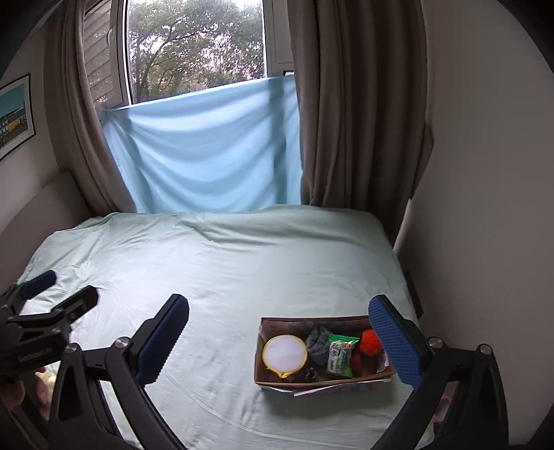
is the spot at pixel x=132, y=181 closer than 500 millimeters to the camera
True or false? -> False
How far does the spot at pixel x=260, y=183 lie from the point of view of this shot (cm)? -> 116.2 centimeters
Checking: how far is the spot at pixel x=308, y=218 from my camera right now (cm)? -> 87.3 centimeters
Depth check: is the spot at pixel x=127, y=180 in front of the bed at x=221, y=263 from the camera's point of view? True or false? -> False
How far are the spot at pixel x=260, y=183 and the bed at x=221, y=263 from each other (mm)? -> 564 millimeters
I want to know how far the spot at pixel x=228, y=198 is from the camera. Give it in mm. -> 1226 millimeters
